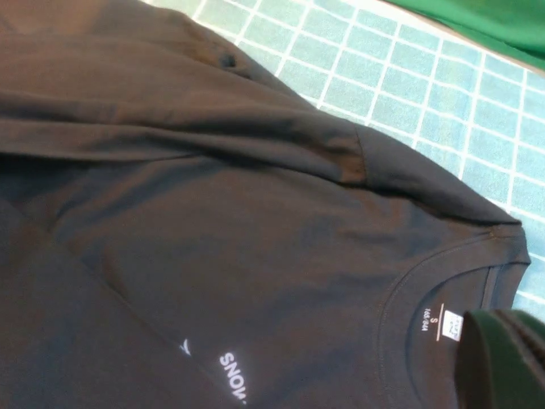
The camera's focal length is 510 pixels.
Q: Which of point column 68, row 366 and point column 131, row 109 is at the front, depth-wise?
A: Point column 68, row 366.
Q: which is nearer, point column 195, row 33 or point column 110, row 166
A: Point column 110, row 166.
Q: what depth is point column 436, row 36 at
A: 557 mm.
Q: So how far away from us is point column 348, row 312 in this picture?
A: 387 mm.
Q: Camera distance of point column 462, row 312?
A: 396 mm.
Q: Give the 3D distance separating point column 68, row 366 and point column 131, row 109.
A: 212 mm.
